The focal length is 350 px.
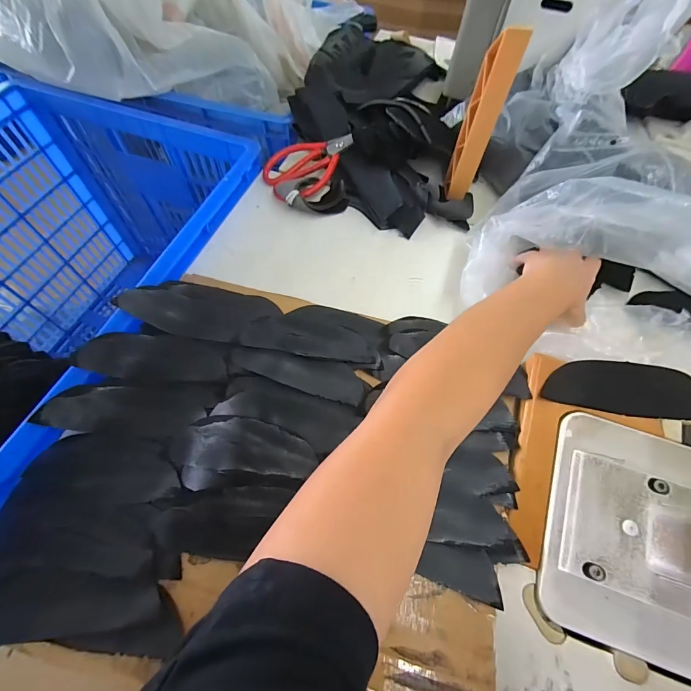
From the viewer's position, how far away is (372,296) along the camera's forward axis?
426mm

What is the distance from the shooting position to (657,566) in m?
0.281

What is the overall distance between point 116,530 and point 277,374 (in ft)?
0.615

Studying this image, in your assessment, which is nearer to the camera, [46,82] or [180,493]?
[180,493]

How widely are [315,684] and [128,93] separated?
763 mm

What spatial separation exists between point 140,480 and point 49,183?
68.8 centimetres

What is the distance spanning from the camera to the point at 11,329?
67.5cm

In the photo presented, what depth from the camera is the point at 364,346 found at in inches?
15.04

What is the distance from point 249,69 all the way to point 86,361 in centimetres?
55.6

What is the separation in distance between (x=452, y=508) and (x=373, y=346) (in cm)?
17.2

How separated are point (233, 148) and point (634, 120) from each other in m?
0.689

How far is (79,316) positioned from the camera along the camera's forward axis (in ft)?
2.686

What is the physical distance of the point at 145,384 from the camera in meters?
0.336

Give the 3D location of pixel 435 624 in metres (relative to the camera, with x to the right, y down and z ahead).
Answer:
(0.070, 0.217, 0.273)

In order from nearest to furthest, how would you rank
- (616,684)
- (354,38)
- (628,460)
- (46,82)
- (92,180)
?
(616,684)
(628,460)
(46,82)
(354,38)
(92,180)

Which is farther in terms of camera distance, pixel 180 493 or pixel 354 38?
pixel 354 38

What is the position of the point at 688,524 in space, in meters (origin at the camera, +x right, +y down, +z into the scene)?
(0.262, 0.137, 0.271)

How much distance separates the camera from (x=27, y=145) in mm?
611

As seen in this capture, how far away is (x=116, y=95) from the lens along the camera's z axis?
0.558 meters

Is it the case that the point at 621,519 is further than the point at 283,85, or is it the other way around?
the point at 283,85

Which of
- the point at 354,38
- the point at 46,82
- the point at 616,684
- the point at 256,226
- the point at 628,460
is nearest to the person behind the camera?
the point at 616,684

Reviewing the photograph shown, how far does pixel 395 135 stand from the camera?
18.77 inches

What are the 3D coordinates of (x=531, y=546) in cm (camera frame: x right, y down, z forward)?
(15.8, 17.1, 30.0)
